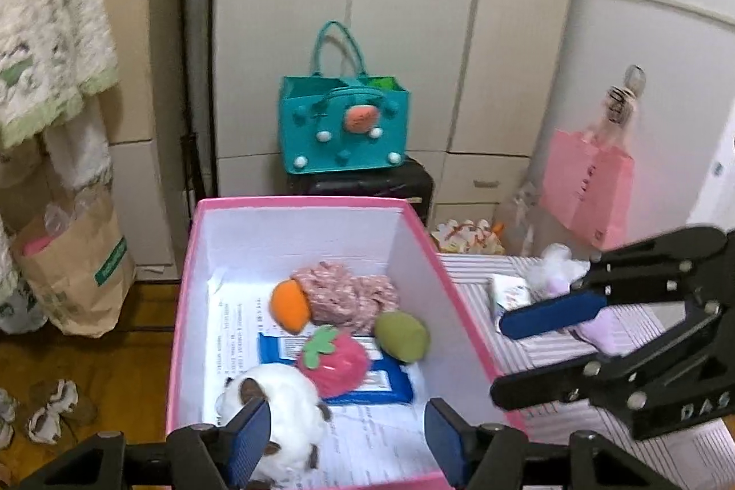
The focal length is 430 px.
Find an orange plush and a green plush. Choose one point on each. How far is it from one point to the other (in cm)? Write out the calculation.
Orange plush: at (290, 306), depth ~ 40.0 cm
Green plush: at (402, 336), depth ~ 37.0 cm
Offset across the image ~ 10.4 cm
Depth offset = 40.0 - 37.0 = 3.0 cm
Distance = sqrt(offset across the image**2 + depth offset**2) = sqrt(10.4**2 + 3.0**2) = 10.8 cm
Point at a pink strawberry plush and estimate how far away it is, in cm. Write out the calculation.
Pixel: (333, 361)
Edges: (309, 339), (357, 387)
Size in the image = sqrt((357 - 309)**2 + (387 - 339)**2) = 68 px
Actual size ~ 5.4 cm
Distance = focal length * actual size / size in the image = 430 * 5.4 / 68 = 34.1 cm
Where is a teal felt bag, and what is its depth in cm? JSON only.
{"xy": [345, 121], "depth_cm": 87.1}
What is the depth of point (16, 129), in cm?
56.9
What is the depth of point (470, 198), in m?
1.373
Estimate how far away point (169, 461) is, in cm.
8.8
